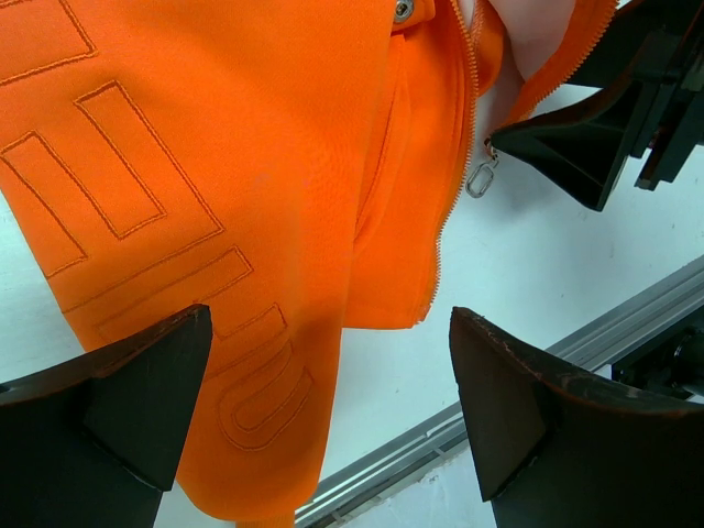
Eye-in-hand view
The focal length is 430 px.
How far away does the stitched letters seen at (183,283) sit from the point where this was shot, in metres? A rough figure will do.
0.19 m.
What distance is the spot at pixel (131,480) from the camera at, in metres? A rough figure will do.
0.10 m.
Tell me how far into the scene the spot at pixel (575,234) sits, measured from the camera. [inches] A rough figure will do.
14 in.
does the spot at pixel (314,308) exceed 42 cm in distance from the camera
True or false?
False.
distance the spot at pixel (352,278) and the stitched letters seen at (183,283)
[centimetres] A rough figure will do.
11 cm.
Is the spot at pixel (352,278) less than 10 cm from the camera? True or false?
False.
